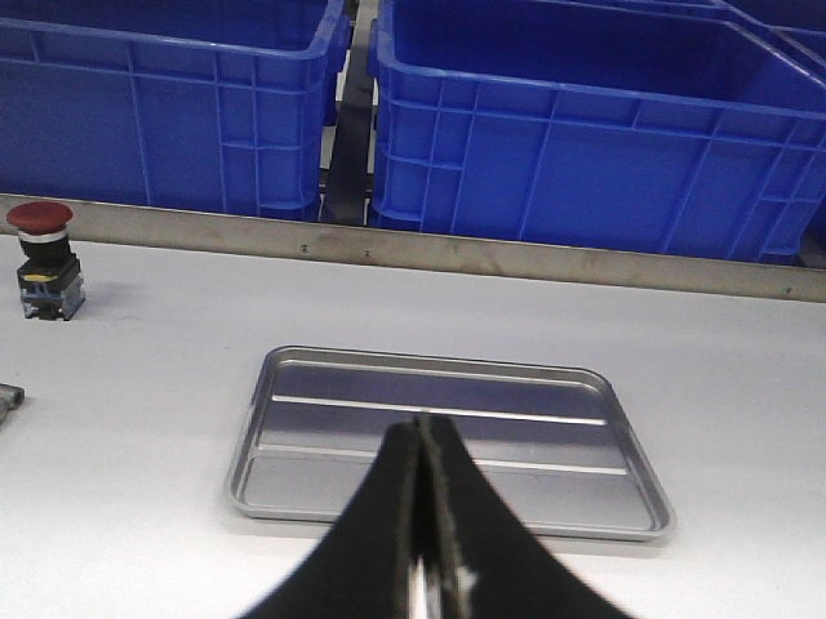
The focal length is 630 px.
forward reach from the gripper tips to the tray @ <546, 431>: 24.8 centimeters.
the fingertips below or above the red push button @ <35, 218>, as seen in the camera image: Below.
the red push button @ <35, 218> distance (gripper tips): 40.4 centimeters.
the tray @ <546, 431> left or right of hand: Right.
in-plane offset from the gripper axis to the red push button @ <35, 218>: 25.2 centimeters left and 3.0 centimeters down.
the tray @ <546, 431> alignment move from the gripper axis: 8.2 centimeters right and 15.0 centimeters down.
